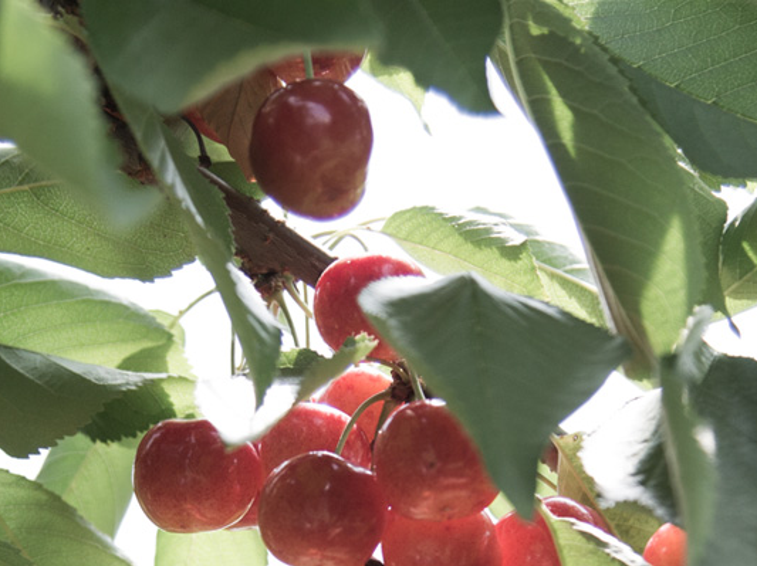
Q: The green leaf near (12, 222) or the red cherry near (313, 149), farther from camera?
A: The green leaf.
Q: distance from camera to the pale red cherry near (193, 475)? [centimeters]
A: 31.3 cm.
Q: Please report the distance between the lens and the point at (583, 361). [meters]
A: 0.218 m.
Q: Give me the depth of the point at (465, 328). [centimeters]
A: 22.0 cm.
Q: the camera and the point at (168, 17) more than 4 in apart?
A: Yes.
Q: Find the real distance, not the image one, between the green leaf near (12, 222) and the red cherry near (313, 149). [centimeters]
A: 9.8 cm.
